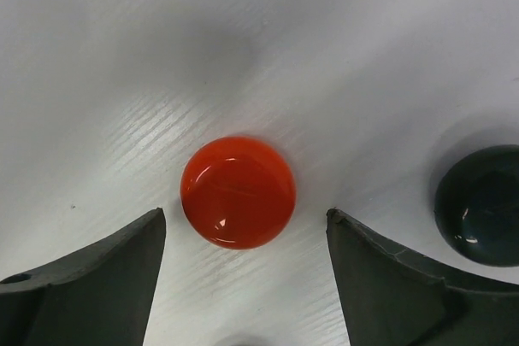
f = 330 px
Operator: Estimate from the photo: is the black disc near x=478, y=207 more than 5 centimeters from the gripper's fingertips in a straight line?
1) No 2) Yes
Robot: 2)
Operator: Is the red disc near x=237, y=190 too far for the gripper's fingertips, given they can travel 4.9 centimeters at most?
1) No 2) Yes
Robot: 1)
